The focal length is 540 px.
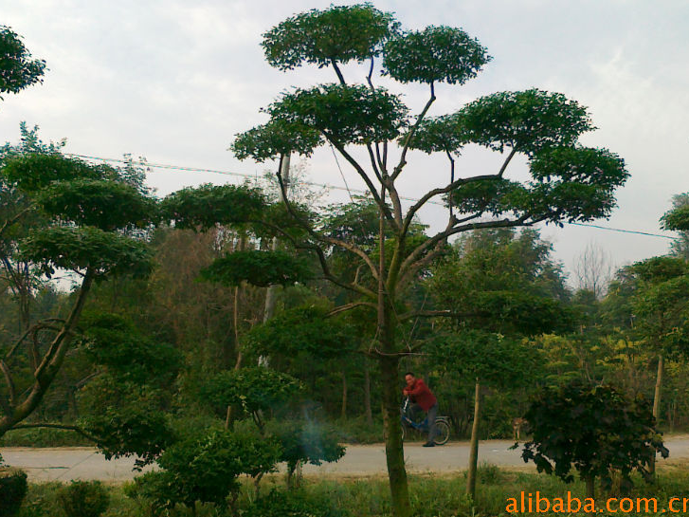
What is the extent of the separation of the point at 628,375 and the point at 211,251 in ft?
34.6

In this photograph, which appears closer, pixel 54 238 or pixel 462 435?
pixel 54 238

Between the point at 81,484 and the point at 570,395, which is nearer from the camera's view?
the point at 570,395

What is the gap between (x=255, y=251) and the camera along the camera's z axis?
5282 millimetres

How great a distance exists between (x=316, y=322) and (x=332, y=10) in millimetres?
2824

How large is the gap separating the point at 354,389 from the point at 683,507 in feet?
26.0

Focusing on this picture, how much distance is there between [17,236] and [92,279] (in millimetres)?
5271

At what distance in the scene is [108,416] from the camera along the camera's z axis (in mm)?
4536

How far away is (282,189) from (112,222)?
70.0 inches

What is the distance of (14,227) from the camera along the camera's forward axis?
26.0 ft

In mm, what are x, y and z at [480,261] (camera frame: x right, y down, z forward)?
(1850, 37, 7343)

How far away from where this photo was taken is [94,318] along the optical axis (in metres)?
5.02

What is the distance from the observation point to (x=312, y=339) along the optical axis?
4963 mm

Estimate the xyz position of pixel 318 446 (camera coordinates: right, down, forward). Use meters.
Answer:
(-0.24, 1.77, 5.13)

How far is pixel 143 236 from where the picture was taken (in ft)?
50.3

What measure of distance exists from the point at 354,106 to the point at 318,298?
24.9 ft

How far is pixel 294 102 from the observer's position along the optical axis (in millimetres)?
4669

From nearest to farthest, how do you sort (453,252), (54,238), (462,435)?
(54,238) < (453,252) < (462,435)

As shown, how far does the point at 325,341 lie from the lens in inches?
201

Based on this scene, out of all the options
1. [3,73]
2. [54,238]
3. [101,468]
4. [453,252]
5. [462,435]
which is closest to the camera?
[54,238]

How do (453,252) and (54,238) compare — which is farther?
(453,252)

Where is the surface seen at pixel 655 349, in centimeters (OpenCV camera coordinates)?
(441, 129, 770)

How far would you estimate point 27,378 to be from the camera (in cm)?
1120
